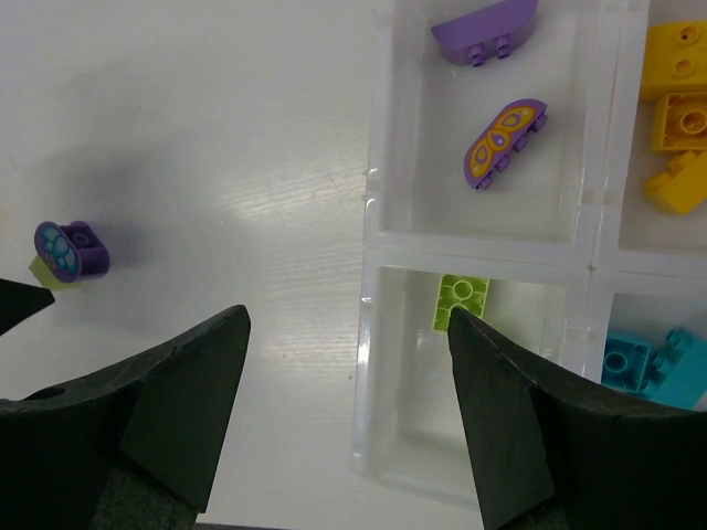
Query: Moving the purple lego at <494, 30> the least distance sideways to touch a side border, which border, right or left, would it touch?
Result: right
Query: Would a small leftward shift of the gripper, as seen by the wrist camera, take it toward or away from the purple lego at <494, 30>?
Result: away from
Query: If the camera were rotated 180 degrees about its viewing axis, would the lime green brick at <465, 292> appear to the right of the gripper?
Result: no
